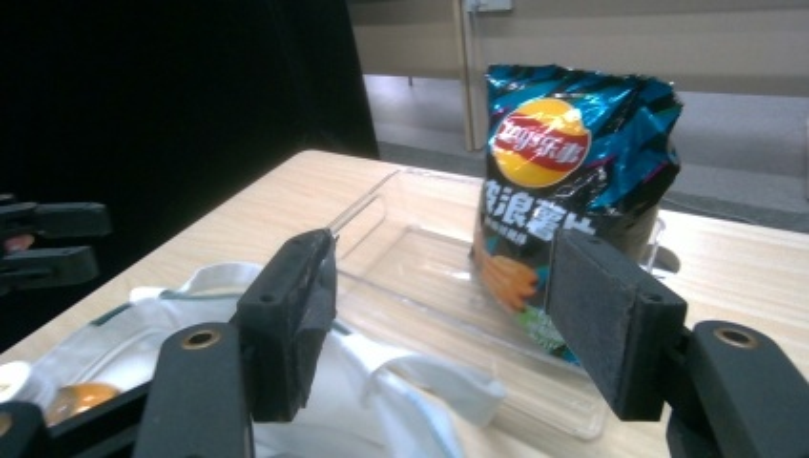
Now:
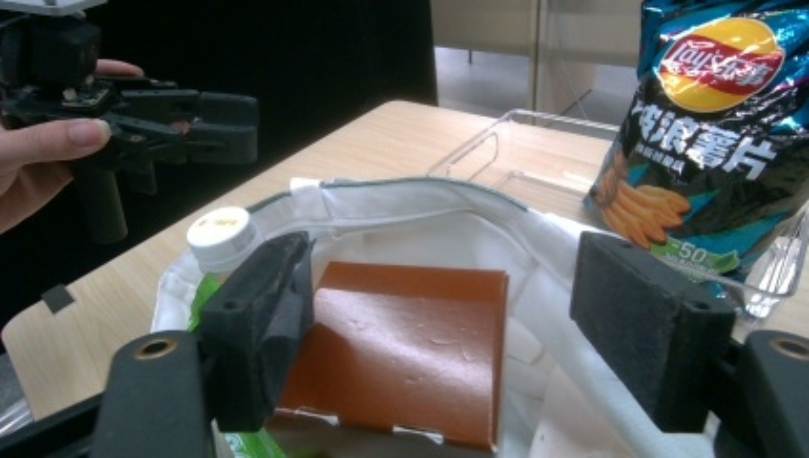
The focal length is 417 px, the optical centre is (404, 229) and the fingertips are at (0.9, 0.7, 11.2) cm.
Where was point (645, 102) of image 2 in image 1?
[487, 176]
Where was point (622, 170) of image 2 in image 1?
[482, 239]
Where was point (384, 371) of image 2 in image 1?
out of view
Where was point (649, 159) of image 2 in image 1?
[496, 232]
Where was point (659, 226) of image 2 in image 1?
[517, 294]
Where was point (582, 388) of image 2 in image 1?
out of view
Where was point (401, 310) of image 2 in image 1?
out of view
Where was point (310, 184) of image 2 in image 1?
[150, 295]
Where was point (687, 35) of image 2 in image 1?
[513, 112]
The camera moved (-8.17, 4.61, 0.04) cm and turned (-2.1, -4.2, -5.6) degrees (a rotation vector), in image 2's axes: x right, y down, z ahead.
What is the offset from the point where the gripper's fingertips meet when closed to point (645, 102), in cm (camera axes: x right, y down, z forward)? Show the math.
Same point in image 1: (487, 176)
Lens distortion: small
With the camera's turn undone = (487, 176) rotated by (2.1, 4.2, 5.6) degrees = (525, 169)
Parallax in x = 525 - 645 = -120 px
Pixels from centre = 525 - 404 = 121 px
Depth = (focal length * move right - pixels from centre * move ahead) / parallax = (417 * (-8.17) - 121 * 0.04) / (-120) = (-3406.89 - 4.84) / (-120) = -3411.73 / (-120) = 28.4 cm
Right of the camera ~ 16.6 cm
Down from the camera ~ -8.8 cm
Offset = (right, down, depth) - fingertips = (16.6, -8.8, 28.4) - (0.9, 0.7, 11.2) = (15.7, -9.5, 17.2) cm
Is that point where the fingertips would close? no
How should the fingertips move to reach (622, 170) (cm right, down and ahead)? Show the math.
Same point in image 1: (482, 239)
Lens distortion: small
With the camera's turn undone = (482, 239) rotated by (2.1, 4.2, 5.6) degrees = (513, 233)
Parallax in x = 513 - 622 = -109 px
Pixels from centre = 513 - 404 = 109 px
Depth = (focal length * move right - pixels from centre * move ahead) / parallax = (417 * (-8.17) - 109 * 0.04) / (-109) = (-3406.89 - 4.36) / (-109) = -3411.25 / (-109) = 31.3 cm
Right of the camera ~ 16.6 cm
Down from the camera ~ -4.5 cm
Offset = (right, down, depth) - fingertips = (16.6, -4.5, 31.3) - (0.9, 0.7, 11.2) = (15.7, -5.2, 20.1) cm
Is that point where the fingertips would close? no
